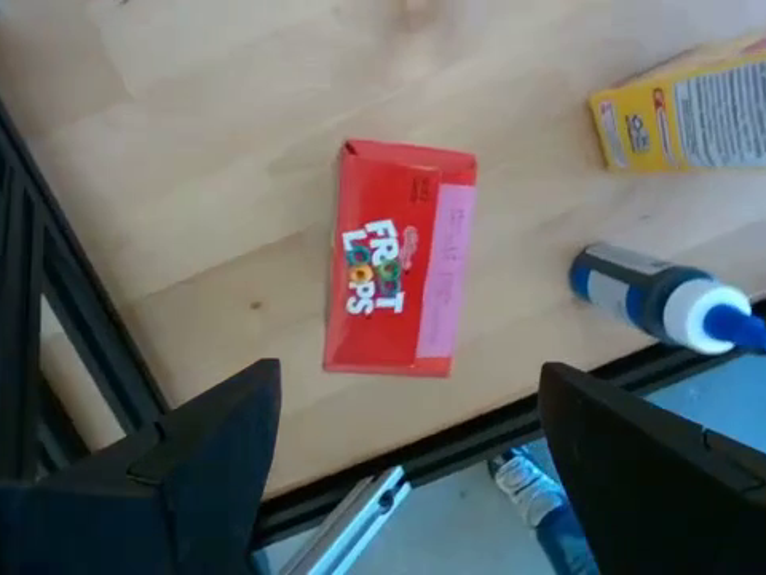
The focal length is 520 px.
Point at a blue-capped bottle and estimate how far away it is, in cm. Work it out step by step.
Position in the image: (663, 296)
Opposite edges: (665, 341), (687, 266)
Size in pixels = √((687 − 665)² + (341 − 266)²) = 78 px
True size ≈ 3.3 cm
Depth = focal length × true size / size in pixels = 520 × 3.3 / 78 = 22.0 cm
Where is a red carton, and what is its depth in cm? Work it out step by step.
Position in the image: (407, 197)
Opposite edges: (391, 372), (410, 146)
Size in pixels = √((410 − 391)² + (372 − 146)²) = 227 px
True size ≈ 7.0 cm
Depth = focal length × true size / size in pixels = 520 × 7.0 / 227 = 16.0 cm
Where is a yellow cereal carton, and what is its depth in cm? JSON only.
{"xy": [750, 103], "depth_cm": 17.3}
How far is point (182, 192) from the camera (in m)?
0.267
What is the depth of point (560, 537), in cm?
106.8
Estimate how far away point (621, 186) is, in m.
0.282
